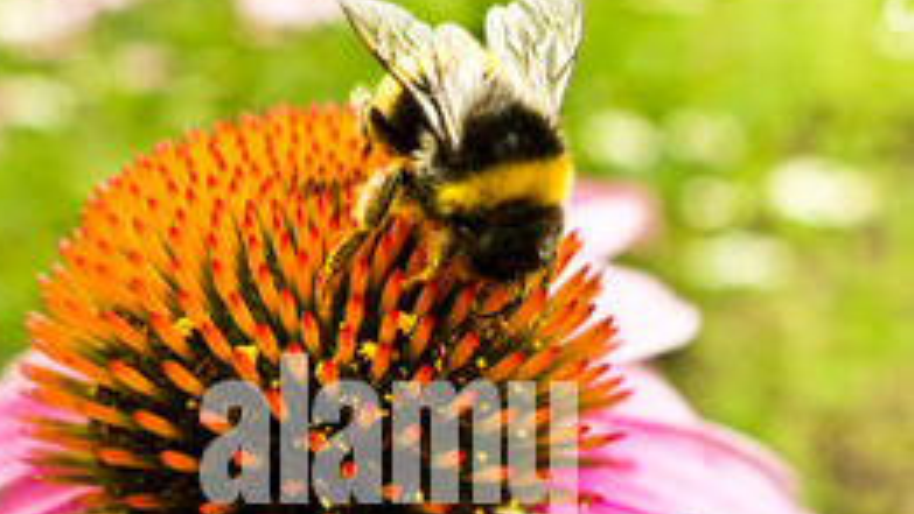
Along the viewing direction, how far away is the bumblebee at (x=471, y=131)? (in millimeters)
Around 114 mm
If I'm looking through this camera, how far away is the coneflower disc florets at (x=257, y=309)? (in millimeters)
Around 122 mm
